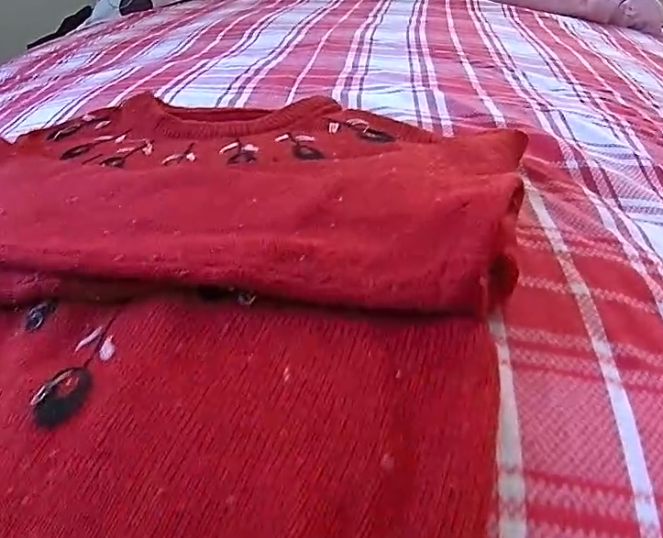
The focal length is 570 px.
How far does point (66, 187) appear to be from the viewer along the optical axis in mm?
305

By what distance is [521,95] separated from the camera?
1.595ft

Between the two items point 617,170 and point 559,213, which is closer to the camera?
point 559,213

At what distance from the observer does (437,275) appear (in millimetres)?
189

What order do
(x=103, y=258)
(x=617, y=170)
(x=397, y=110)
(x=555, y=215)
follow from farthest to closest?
(x=397, y=110)
(x=617, y=170)
(x=555, y=215)
(x=103, y=258)

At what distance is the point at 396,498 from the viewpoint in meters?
0.132

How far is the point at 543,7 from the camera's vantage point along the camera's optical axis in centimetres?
109.2

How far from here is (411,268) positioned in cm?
19.7

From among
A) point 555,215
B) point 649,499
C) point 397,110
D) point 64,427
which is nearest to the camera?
point 649,499

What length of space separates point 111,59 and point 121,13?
58.2cm

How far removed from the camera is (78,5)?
1.786 meters

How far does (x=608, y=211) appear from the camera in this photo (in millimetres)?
299

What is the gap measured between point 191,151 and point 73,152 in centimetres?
9.8

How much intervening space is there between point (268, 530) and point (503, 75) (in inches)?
21.40

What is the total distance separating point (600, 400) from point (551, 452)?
1.29 inches

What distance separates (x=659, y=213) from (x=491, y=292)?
185 millimetres

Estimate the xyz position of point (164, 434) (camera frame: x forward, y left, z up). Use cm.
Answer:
(15.6, 4.9, -4.8)

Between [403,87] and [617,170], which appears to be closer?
[617,170]

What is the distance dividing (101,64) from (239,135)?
509 mm

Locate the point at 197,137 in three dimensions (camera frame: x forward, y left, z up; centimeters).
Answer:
(38.6, 9.0, 9.6)

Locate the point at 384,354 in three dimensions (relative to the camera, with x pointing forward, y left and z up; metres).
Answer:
(0.178, -0.017, -0.027)

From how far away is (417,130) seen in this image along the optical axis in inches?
15.03

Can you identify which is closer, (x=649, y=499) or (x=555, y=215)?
(x=649, y=499)
